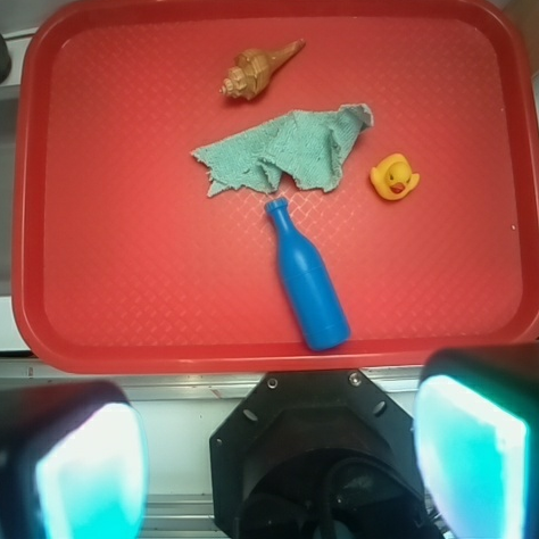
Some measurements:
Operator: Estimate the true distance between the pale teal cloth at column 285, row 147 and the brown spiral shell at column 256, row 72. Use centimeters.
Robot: 5.7 centimeters
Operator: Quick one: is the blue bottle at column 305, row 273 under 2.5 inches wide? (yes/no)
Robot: yes
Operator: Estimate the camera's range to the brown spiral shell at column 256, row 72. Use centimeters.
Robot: 26.5 centimeters
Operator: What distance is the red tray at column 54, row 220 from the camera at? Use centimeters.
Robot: 28.1 centimeters
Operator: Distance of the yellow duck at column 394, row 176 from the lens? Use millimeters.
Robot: 262 millimeters
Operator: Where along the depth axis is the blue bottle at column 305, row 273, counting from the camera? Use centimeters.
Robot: 25.3 centimeters
